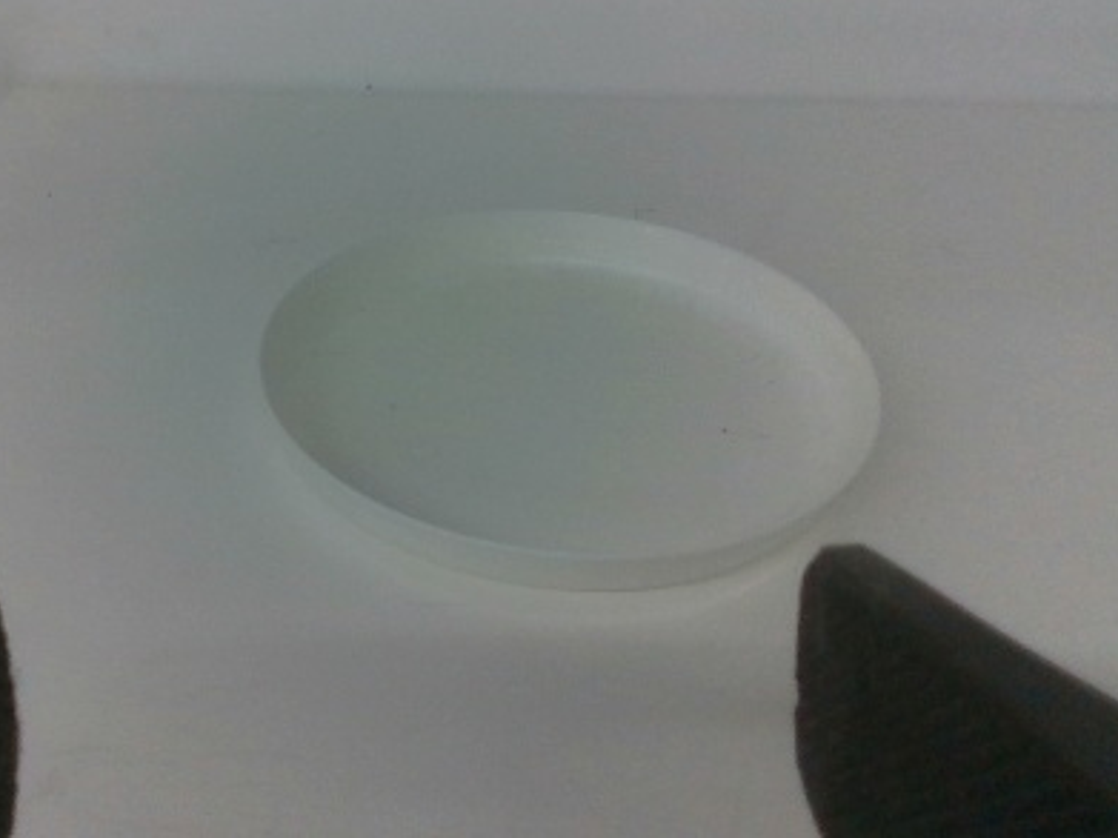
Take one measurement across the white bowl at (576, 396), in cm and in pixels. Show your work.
Real size ≈ 18.0 cm
Opposite edges: (270, 400), (879, 400)
Apparent size = 879 - 270 = 609 px
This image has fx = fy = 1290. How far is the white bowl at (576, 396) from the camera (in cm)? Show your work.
Depth = focal length × real size / apparent size = 1290 × 18.0 / 609 = 38.1 cm
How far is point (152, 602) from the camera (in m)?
0.331
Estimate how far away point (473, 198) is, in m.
0.530
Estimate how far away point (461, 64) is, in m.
0.617
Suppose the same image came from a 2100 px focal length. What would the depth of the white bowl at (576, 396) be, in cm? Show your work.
Depth = focal length × real size / apparent size = 2100 × 18.0 / 609 = 62.1 cm
